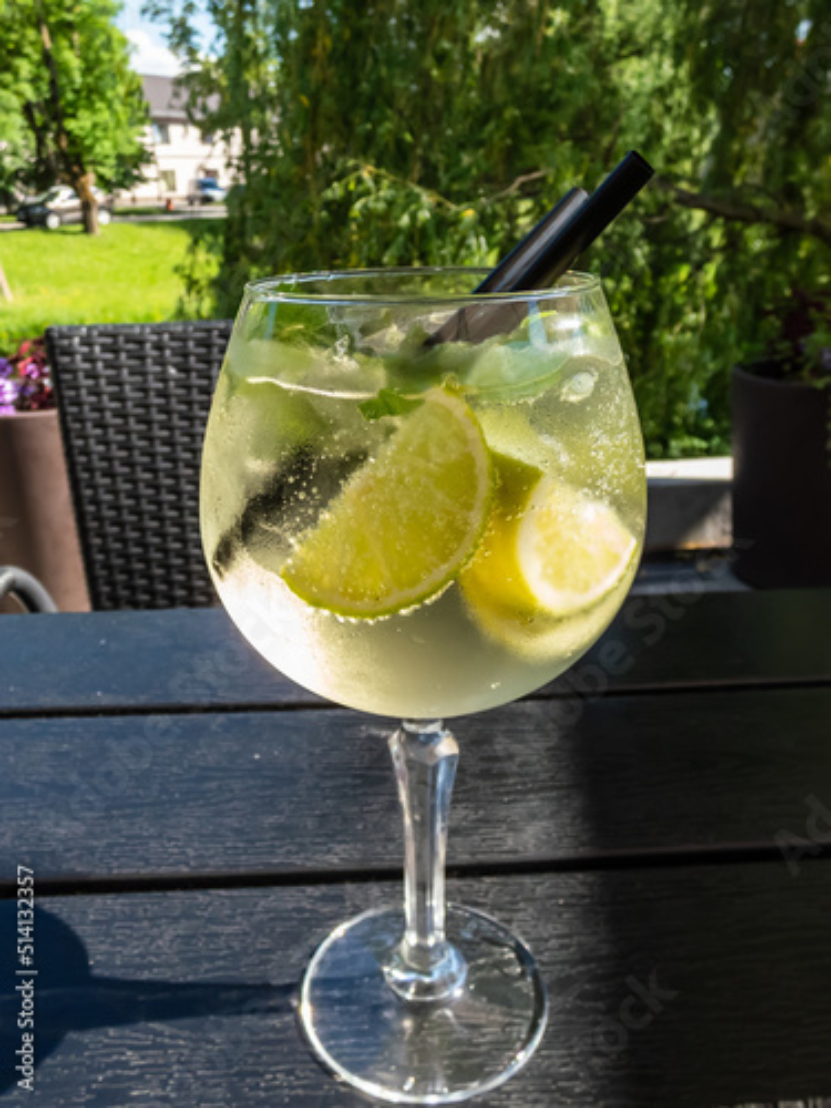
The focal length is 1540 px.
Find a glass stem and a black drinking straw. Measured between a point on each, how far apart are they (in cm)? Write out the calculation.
Glass stem: at (424, 863), depth ≈ 40.7 cm
Black drinking straw: at (546, 253), depth ≈ 37.4 cm
Offset in the image plane ≈ 15.7 cm
Depth offset = 40.7 - 37.4 = 3.3 cm
Straight-line distance = √(offset in the image plane² + depth offset²) = √(15.7² + 3.3²) = 16.0 cm
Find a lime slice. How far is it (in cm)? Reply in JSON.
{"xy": [399, 517], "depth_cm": 34.9}
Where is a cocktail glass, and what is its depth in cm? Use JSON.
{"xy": [422, 594], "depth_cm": 35.2}
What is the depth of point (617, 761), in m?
0.483
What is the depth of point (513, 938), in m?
0.416
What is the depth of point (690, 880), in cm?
42.8
